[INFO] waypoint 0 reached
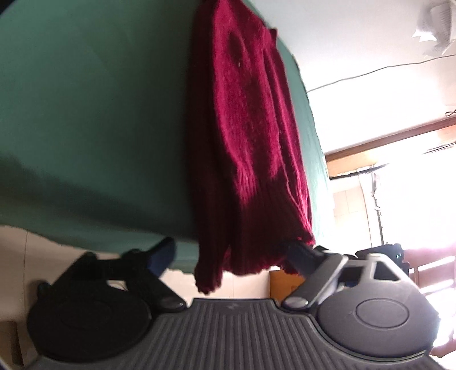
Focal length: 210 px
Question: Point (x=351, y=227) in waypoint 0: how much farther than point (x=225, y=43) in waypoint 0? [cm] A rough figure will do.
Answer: It's 193 cm deeper.

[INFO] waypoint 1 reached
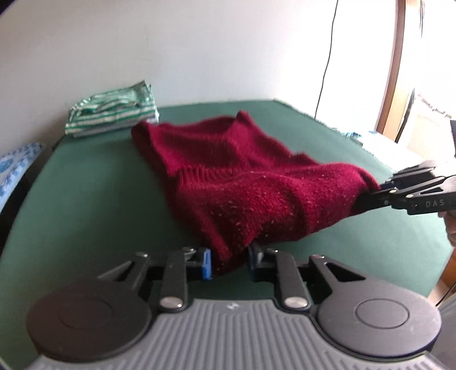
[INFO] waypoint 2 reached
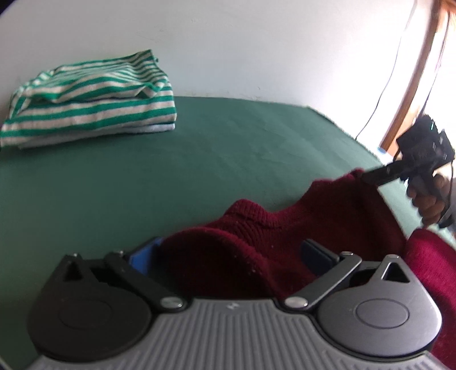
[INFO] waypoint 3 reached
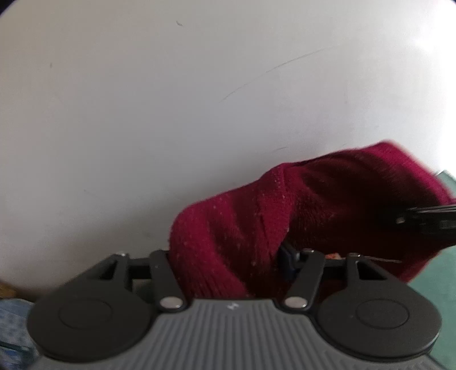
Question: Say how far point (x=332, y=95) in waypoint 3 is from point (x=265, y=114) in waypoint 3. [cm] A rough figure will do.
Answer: Looks like 10 cm.

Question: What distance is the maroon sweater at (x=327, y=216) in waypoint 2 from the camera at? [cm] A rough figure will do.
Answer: Around 21 cm.

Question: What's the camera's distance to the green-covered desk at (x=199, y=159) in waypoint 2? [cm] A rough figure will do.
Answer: About 25 cm from the camera.

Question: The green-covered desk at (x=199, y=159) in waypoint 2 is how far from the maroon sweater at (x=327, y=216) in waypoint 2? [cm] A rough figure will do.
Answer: Best guess: 16 cm.

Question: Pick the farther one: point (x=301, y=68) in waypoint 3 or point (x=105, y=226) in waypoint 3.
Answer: Probably point (x=105, y=226) in waypoint 3.

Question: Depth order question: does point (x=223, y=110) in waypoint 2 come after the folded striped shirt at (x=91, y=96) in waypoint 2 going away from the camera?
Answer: yes

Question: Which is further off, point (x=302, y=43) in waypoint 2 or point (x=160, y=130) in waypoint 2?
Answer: It's point (x=302, y=43) in waypoint 2.

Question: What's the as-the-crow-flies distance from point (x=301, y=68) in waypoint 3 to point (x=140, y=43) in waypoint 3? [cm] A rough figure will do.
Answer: roughly 18 cm

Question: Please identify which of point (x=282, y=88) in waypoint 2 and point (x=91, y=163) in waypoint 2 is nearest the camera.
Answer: That's point (x=91, y=163) in waypoint 2.

